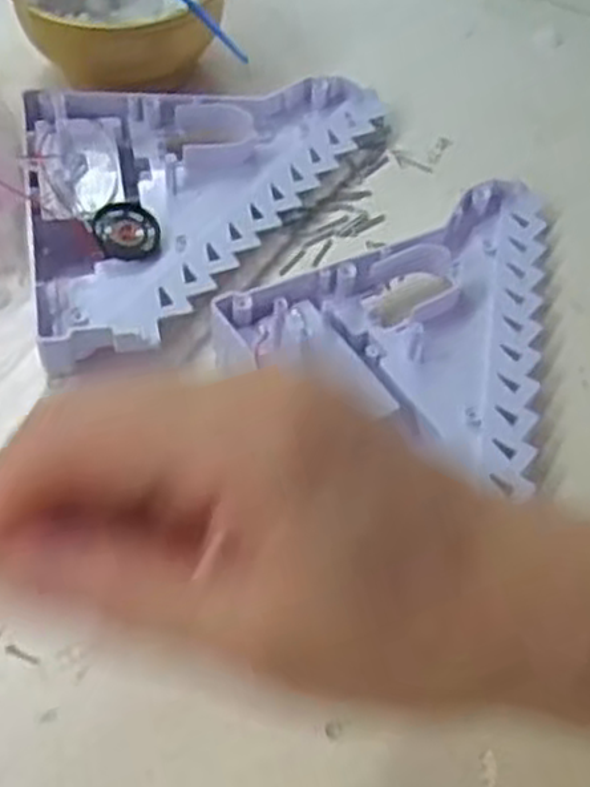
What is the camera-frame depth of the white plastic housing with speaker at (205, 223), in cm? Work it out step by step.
Opposite edges: (25, 123), (384, 123)
Real size parallel to the image plane ≈ 15.0 cm
Size in pixels = 384 - 25 = 359 px
Focal length ≈ 970 px
Depth = focal length * real size / size in pixels = 970 * 15.0 / 359 = 40.5 cm
